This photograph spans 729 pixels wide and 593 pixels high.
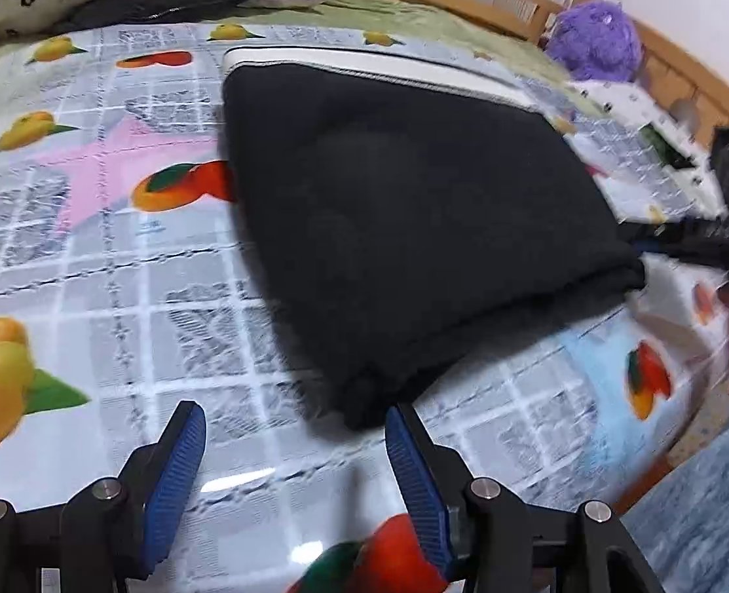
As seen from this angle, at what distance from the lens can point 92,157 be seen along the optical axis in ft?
0.734

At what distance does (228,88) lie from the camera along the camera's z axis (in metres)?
0.255

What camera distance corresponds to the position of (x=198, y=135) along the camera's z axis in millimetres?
270

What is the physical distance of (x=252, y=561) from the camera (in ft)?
0.382

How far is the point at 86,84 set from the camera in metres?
0.289

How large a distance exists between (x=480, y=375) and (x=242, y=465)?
12.4 cm

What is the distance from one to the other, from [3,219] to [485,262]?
0.917 feet

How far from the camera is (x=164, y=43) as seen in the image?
0.400m

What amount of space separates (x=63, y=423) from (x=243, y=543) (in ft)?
0.272

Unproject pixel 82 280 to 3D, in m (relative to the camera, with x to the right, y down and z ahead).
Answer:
(-0.135, -0.009, 0.161)

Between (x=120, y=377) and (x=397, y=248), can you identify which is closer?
(x=120, y=377)

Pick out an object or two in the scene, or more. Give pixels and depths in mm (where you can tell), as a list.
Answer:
- fruit-print tablecloth (106, 279): 166 mm
- purple plush (597, 40)
- white striped waistband (368, 66): 297 mm

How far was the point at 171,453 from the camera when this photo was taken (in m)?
0.084

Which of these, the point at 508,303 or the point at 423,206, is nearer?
the point at 508,303

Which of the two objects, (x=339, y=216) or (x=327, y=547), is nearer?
(x=327, y=547)

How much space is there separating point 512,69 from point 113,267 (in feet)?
3.255

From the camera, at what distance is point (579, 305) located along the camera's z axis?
259mm

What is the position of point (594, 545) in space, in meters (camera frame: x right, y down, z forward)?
(0.048, 0.047, 0.059)
